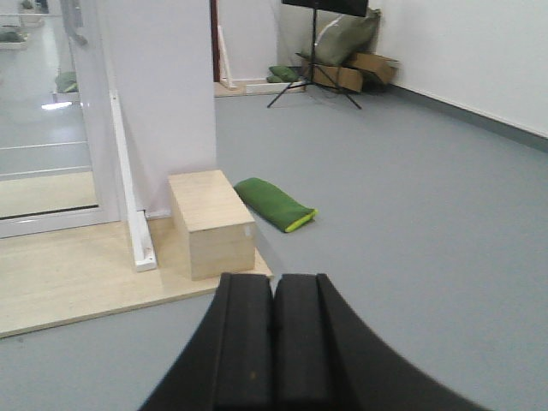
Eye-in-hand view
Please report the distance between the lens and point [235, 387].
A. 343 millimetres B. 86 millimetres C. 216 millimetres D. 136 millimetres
B
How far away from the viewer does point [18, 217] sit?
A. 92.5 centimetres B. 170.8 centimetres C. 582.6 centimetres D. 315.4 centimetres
B
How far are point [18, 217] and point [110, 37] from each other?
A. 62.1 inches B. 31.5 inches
B
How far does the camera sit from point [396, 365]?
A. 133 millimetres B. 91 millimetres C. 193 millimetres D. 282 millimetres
B
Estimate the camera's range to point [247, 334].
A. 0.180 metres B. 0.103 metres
B
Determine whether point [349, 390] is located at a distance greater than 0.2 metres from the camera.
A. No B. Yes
A
